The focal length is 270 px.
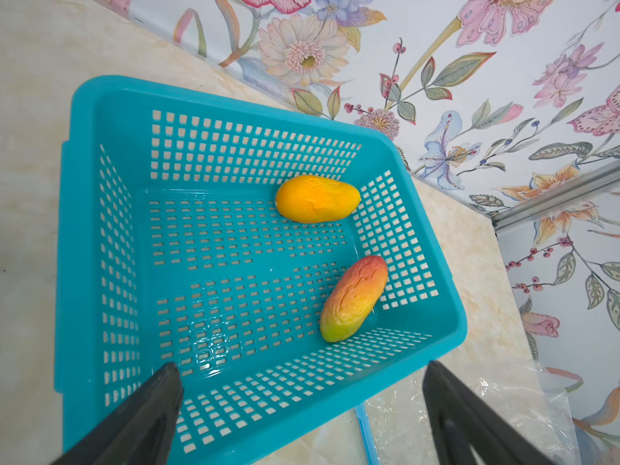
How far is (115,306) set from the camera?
0.178 meters

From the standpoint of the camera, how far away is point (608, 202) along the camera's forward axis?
0.579 metres

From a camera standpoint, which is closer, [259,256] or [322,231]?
[259,256]

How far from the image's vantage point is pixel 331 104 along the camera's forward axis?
1.571ft

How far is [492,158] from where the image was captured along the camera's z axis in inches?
22.52

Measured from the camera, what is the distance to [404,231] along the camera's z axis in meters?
0.351

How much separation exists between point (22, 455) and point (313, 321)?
0.247 m

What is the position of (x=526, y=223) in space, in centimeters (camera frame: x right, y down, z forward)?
(55.4, -2.1, 70.1)

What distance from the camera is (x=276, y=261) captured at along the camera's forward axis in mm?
323

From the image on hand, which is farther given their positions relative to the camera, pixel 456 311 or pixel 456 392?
pixel 456 311

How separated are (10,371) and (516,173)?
0.823m

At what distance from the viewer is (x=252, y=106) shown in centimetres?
25.7

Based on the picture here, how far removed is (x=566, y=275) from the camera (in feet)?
1.985

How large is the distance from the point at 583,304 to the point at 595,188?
236mm

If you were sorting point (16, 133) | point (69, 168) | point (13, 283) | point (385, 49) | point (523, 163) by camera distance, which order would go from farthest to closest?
point (523, 163) → point (385, 49) → point (16, 133) → point (13, 283) → point (69, 168)

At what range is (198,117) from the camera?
0.779 ft

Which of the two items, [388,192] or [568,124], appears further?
[568,124]

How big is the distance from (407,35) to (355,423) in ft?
1.568

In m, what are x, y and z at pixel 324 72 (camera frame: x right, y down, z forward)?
(0.023, -0.243, 0.428)

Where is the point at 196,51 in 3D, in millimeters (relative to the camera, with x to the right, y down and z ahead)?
(-178, -266, 409)

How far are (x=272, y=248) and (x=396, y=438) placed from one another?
0.258 metres

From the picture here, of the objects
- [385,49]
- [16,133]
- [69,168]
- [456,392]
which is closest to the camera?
[456,392]

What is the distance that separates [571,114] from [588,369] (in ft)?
1.492
